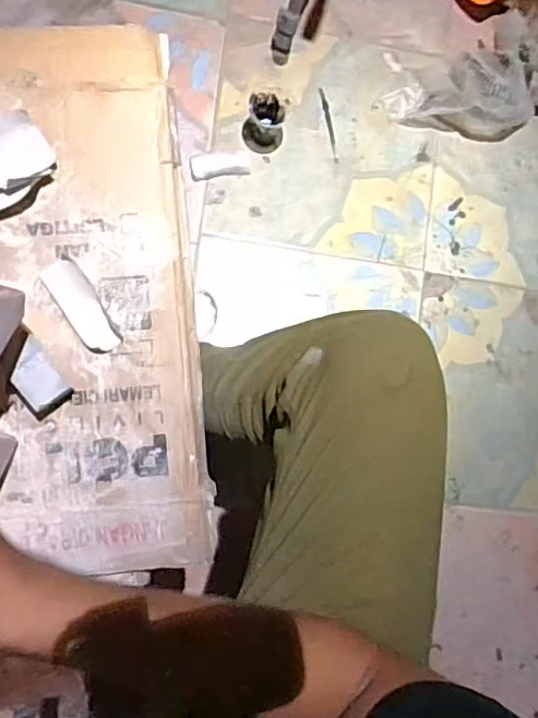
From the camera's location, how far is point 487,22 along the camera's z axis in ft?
3.84

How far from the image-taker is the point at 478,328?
1.12 m

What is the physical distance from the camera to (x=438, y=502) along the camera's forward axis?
1.706 feet

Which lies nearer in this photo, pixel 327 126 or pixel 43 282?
pixel 43 282

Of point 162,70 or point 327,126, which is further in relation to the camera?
point 327,126

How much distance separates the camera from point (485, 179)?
45.74 inches

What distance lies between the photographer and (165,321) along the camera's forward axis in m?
0.64

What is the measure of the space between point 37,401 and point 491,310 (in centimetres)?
82.4

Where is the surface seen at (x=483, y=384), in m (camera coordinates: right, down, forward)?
(0.382, 0.048, 1.123)

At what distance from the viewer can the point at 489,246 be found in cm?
114.4

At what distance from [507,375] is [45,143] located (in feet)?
2.79

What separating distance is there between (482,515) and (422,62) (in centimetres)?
81.3

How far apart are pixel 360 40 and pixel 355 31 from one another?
18 mm

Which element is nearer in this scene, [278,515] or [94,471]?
[278,515]

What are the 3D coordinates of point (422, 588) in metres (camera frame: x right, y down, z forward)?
(0.127, 0.190, 0.508)

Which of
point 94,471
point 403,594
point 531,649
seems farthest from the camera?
point 531,649

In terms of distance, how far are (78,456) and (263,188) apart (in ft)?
2.15

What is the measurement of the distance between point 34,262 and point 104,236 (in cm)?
7.2

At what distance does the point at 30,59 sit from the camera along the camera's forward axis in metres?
0.64

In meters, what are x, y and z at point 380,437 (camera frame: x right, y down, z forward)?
(0.087, 0.062, 0.491)

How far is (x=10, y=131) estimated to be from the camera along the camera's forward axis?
613mm

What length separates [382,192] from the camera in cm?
114.7

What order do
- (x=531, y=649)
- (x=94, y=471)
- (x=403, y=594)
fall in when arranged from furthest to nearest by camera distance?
(x=531, y=649)
(x=94, y=471)
(x=403, y=594)
